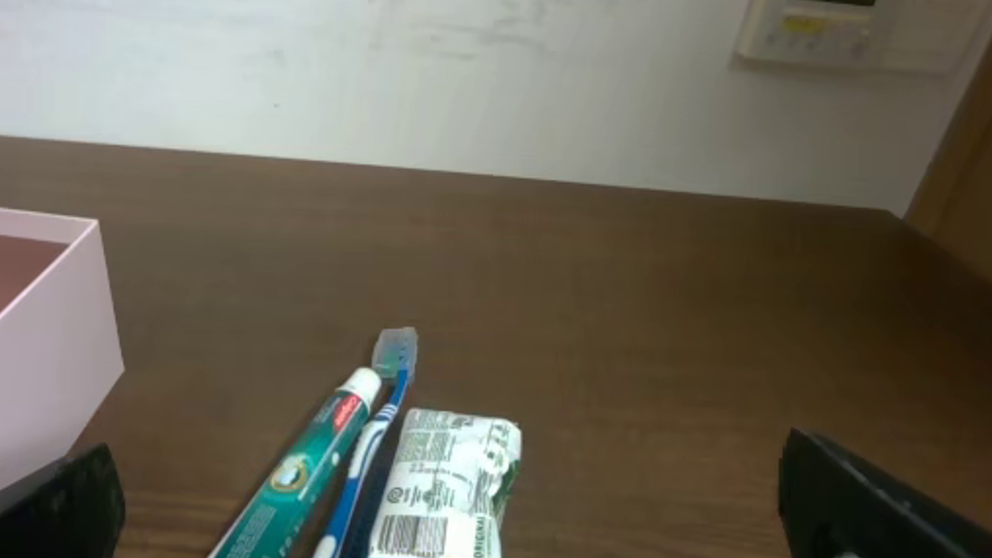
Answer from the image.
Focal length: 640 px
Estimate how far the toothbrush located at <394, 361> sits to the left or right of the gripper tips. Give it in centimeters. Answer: left 1.9 cm
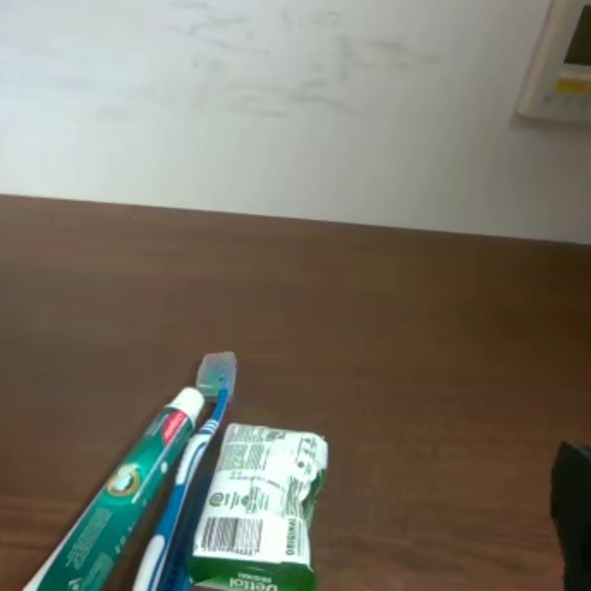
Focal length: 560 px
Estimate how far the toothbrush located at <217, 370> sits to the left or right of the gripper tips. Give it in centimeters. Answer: left 1.7 cm
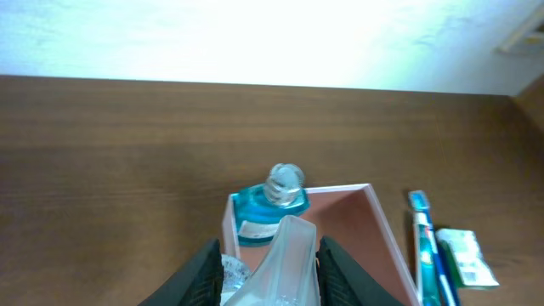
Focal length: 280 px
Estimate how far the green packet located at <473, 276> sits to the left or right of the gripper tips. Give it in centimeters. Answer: right 29.4 cm
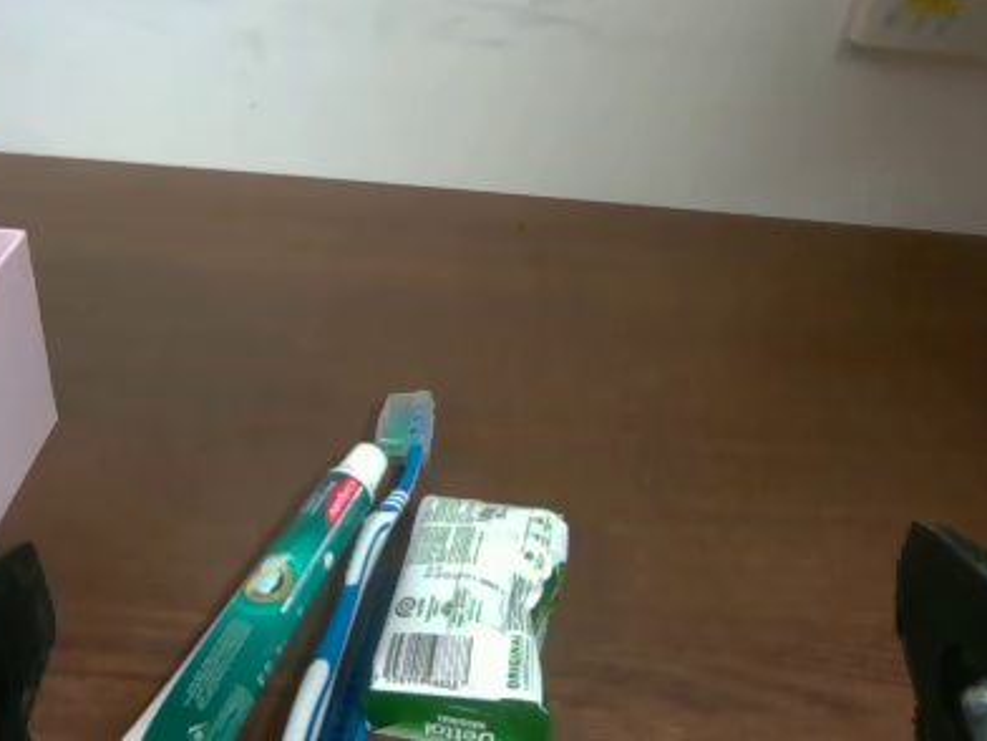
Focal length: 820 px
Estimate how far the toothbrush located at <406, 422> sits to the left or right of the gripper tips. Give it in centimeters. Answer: left 1.7 cm
